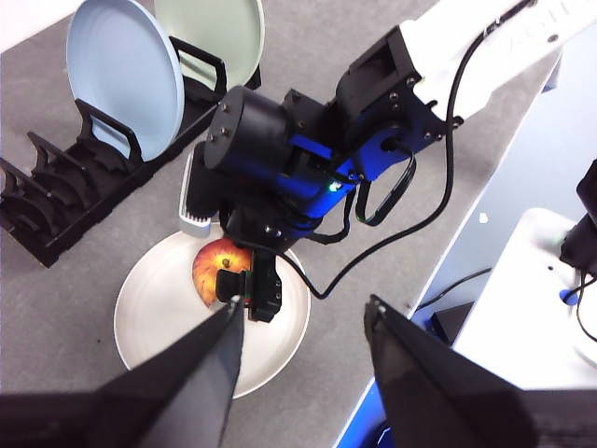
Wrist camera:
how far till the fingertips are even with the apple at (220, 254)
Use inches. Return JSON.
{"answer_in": 12.9}
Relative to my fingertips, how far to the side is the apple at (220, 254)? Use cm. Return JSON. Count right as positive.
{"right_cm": -9.6}
